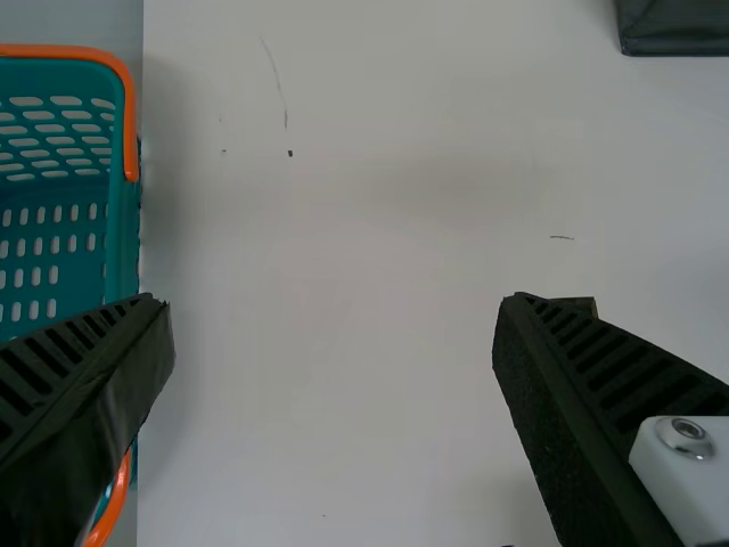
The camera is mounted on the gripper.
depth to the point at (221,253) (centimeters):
37.3
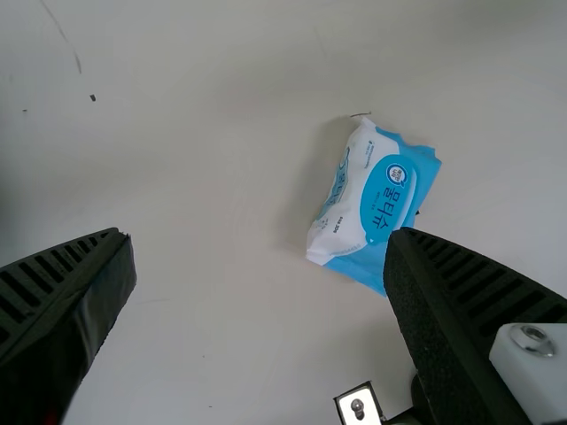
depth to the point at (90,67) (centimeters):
32.1
